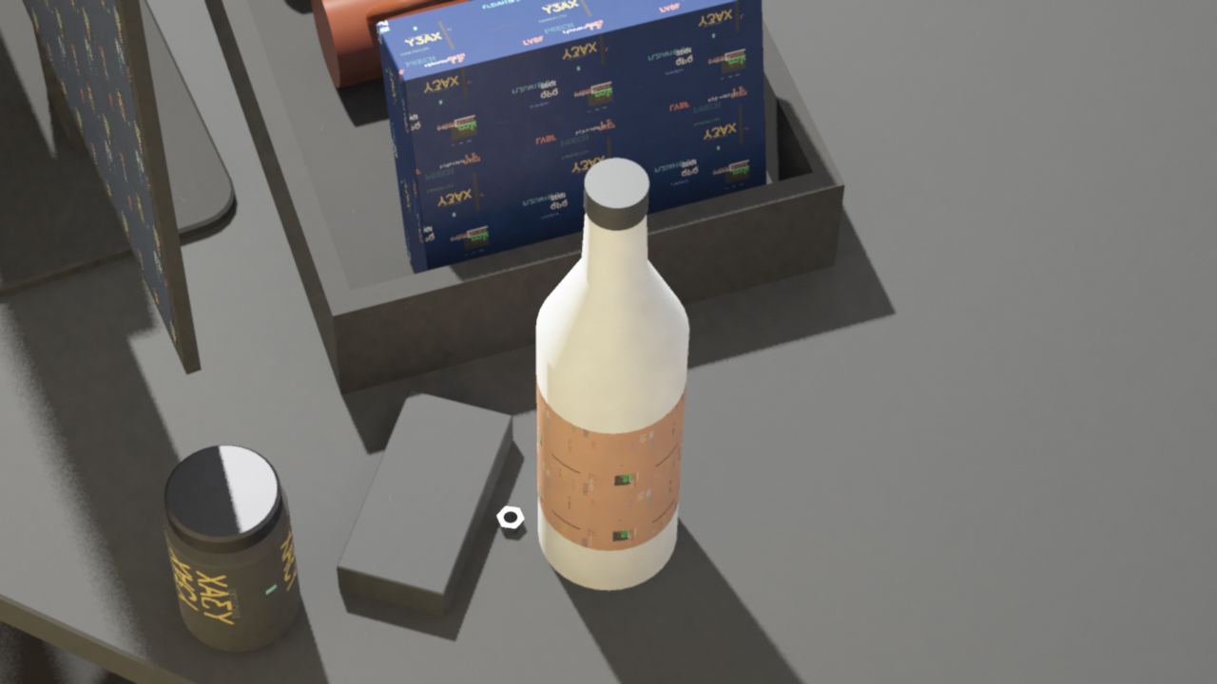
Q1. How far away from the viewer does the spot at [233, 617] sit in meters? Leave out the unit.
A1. 1.52

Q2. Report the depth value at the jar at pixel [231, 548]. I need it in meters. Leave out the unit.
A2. 1.47

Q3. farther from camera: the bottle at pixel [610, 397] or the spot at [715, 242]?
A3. spot at [715, 242]

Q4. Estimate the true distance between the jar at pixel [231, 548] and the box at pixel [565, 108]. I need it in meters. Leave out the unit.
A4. 0.31

